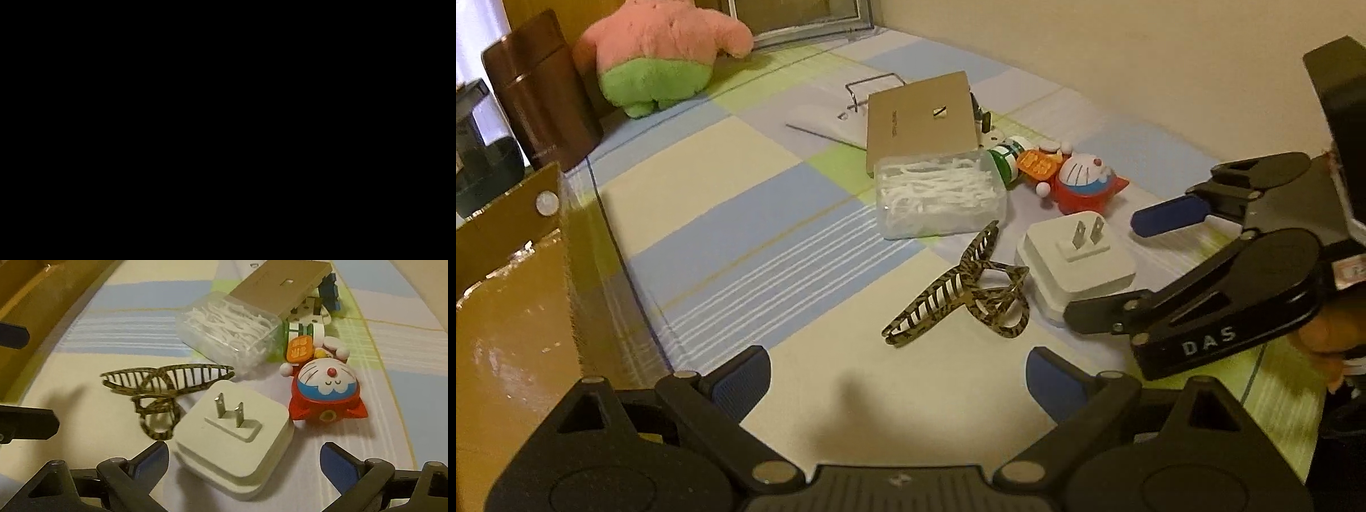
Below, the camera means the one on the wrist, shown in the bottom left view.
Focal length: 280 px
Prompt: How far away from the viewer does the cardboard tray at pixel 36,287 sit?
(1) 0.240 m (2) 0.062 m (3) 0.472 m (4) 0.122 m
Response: (1)

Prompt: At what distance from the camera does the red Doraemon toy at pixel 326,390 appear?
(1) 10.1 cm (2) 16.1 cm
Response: (2)

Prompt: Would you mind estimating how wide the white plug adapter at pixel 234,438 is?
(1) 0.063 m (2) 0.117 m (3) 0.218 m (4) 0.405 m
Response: (1)

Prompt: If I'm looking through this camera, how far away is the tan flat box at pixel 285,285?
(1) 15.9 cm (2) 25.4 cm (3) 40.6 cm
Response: (2)

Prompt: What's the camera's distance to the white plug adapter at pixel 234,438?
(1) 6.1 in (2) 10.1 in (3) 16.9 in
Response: (1)

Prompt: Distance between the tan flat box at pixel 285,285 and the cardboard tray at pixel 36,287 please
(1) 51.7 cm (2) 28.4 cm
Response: (2)

